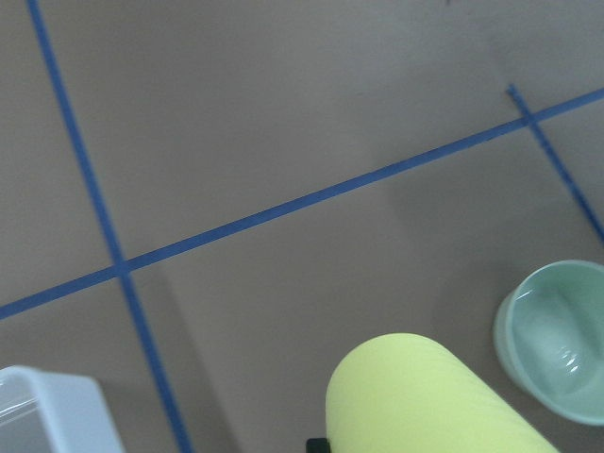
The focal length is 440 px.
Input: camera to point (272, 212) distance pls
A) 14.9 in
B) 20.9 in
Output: A)
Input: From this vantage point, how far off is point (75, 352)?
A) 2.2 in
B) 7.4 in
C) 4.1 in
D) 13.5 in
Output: D)
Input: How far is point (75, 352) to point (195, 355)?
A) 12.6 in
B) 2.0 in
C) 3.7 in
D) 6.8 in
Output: C)
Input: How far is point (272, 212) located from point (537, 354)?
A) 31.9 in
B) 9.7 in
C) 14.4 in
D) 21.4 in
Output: B)
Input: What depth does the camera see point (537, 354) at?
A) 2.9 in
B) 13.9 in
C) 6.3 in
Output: B)
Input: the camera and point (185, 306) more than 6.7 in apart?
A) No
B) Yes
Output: B)
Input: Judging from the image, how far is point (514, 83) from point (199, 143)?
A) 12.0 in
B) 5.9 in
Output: A)
